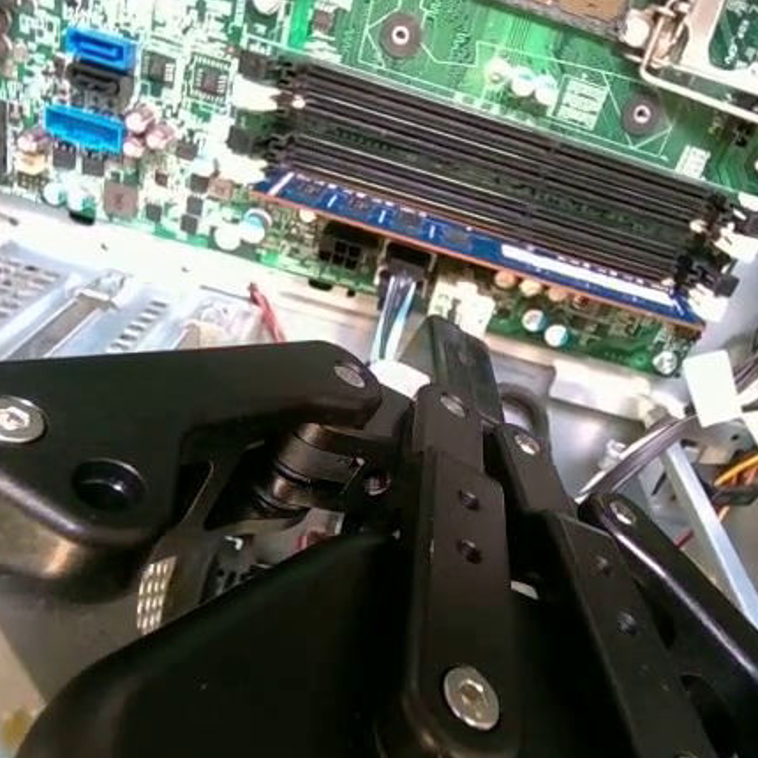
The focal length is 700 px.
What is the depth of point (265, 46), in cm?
20.2
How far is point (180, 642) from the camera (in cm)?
6.4
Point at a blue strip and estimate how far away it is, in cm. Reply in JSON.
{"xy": [311, 194], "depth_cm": 19.8}
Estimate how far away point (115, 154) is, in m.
0.217
